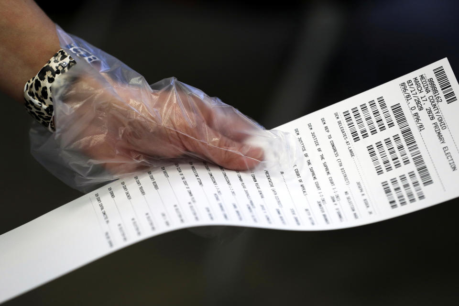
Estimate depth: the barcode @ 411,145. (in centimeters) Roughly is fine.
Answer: 49 centimeters
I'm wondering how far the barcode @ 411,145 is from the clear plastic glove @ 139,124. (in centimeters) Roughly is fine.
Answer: 22 centimeters
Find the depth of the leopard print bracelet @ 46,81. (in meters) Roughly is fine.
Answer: 0.50 meters
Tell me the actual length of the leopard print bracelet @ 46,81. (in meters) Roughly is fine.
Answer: 0.07 meters
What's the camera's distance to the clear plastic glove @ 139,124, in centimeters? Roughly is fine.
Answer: 50 centimeters
